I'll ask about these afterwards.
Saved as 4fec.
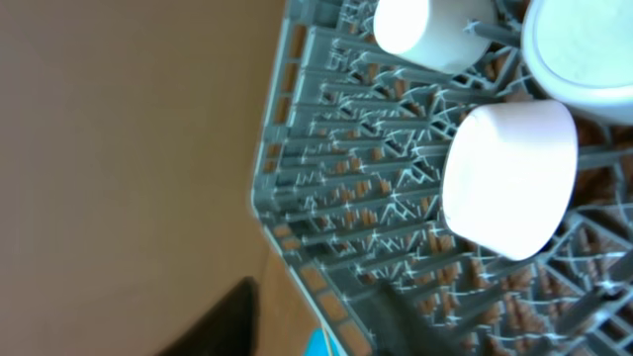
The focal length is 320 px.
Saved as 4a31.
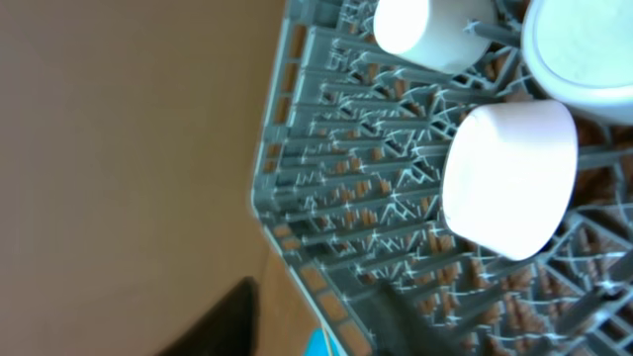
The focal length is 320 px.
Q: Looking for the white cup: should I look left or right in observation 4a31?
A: right
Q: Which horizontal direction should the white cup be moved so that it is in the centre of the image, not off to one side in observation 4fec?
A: left
